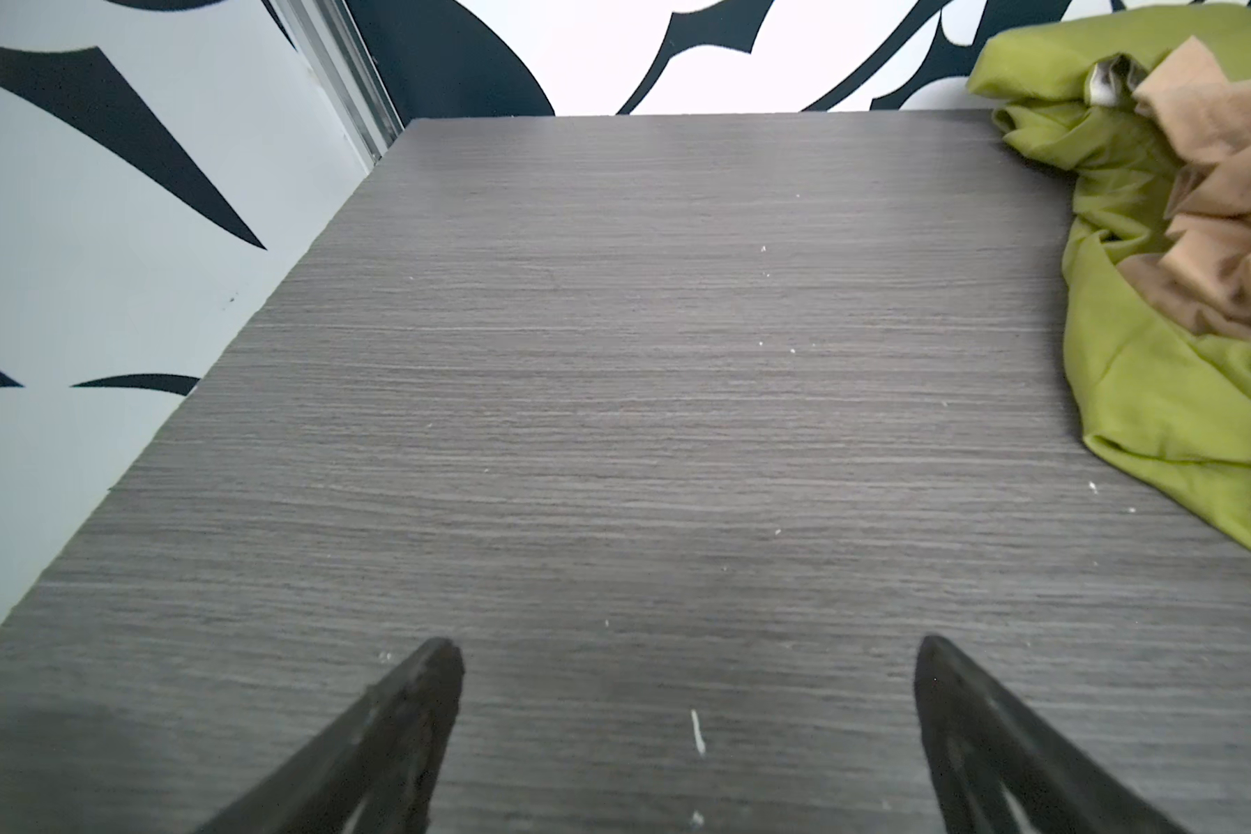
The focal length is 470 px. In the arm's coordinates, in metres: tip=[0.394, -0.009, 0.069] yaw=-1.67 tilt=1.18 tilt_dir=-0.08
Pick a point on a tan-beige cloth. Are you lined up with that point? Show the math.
Tan-beige cloth: at (1229, 280)
Going straight down, the gripper lands at: (682, 723)
Error right in the image ≈ 0.201 m
Error up in the image ≈ 0.115 m
Image right, in the arm's axes = (cos(yaw), sin(yaw)) = (cos(-1.67), sin(-1.67)) = (-0.099, -0.995)
Image up, in the arm's axes = (-sin(yaw), cos(yaw)) = (0.995, -0.099)
Move = error right × image right + error up × image up = 0.201 × (-0.099, -0.995) + 0.115 × (0.995, -0.099) = (0.095, -0.211) m
Target = tip + move = (0.394, -0.009) + (0.095, -0.211) = (0.489, -0.220) m
Distance to move = √(0.095² + (-0.211)²) = 0.231 m
Lined up (within 0.02 m)? 0.231 ≥ 0.02, so no
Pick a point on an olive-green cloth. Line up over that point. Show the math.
Olive-green cloth: at (1196, 413)
Going straight down, the gripper lands at: (682, 723)
Error right in the image ≈ 0.173 m
Error up in the image ≈ 0.073 m
Image right, in the arm's axes = (cos(yaw), sin(yaw)) = (cos(-1.67), sin(-1.67)) = (-0.099, -0.995)
Image up, in the arm's axes = (-sin(yaw), cos(yaw)) = (0.995, -0.099)
Move = error right × image right + error up × image up = 0.173 × (-0.099, -0.995) + 0.073 × (0.995, -0.099) = (0.056, -0.179) m
Target = tip + move = (0.394, -0.009) + (0.056, -0.179) = (0.450, -0.188) m
Distance to move = √(0.056² + (-0.179)²) = 0.188 m
Lined up before moving (within 0.02 m)? 0.188 ≥ 0.02, so no
